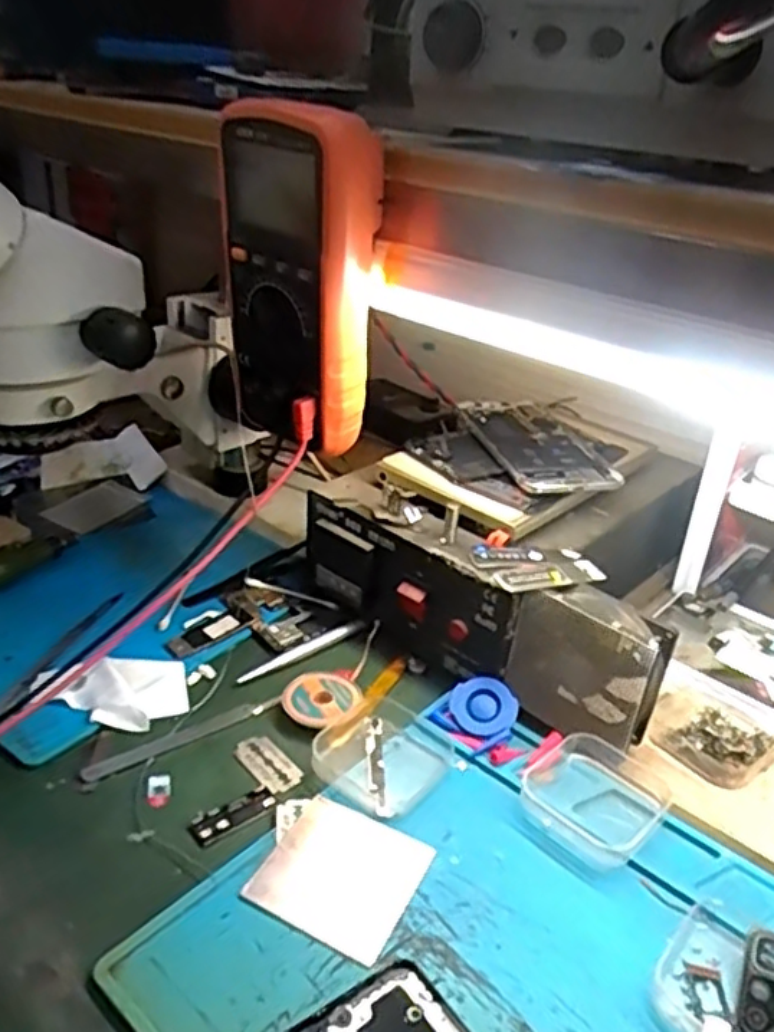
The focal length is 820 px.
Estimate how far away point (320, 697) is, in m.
0.48
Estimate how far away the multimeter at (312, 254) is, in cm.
45.5
